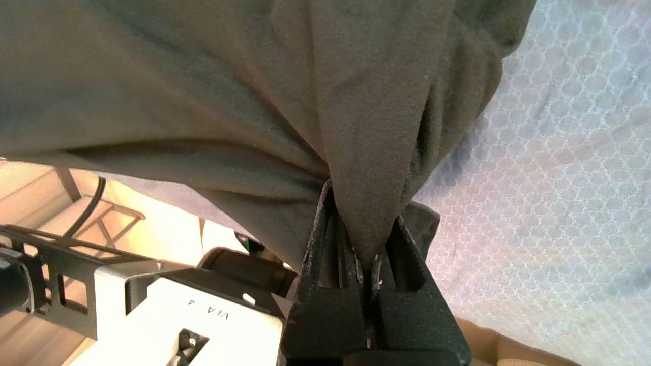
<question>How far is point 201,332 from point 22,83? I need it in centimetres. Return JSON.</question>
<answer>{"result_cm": 28.8}</answer>
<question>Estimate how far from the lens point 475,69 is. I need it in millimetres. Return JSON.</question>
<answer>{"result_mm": 121}</answer>
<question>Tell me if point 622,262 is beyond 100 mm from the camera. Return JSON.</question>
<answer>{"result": true}</answer>
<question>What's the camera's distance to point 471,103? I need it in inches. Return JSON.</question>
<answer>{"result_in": 5.0}</answer>
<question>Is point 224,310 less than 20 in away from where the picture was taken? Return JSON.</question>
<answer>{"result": true}</answer>
